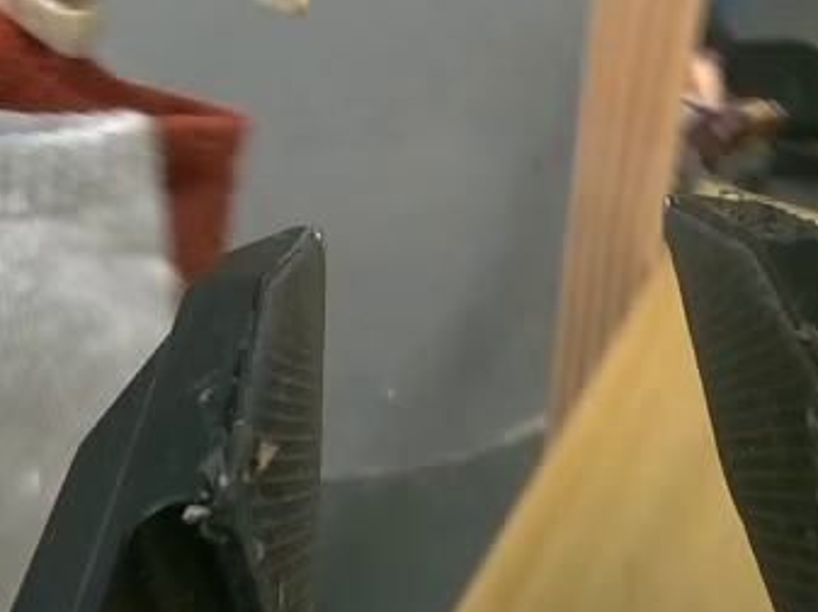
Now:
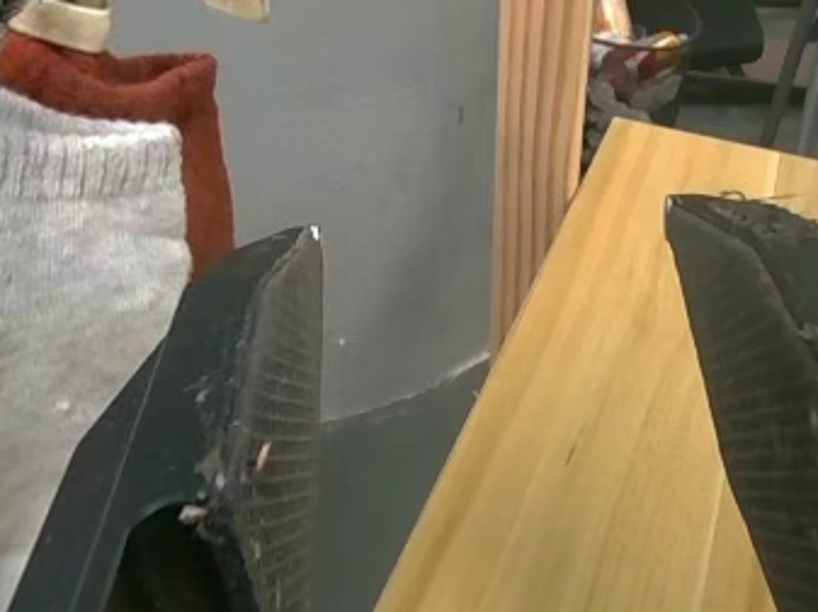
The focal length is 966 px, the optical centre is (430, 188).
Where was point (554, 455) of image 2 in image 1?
[610, 568]
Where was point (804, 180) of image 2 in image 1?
out of view
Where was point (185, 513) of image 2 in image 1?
on the gripper
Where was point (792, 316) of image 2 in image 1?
on the gripper
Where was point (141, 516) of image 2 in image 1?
on the gripper
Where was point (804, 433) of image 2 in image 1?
on the gripper
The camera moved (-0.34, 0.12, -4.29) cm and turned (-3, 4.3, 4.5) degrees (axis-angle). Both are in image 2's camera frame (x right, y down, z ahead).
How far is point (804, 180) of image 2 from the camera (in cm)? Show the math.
Same point in image 1: out of view, so can't triangulate
Depth ≈ 52.2 cm
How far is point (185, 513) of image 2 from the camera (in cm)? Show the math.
Same point in image 1: it moves with the camera, so can't triangulate
Depth ≈ 6.3 cm
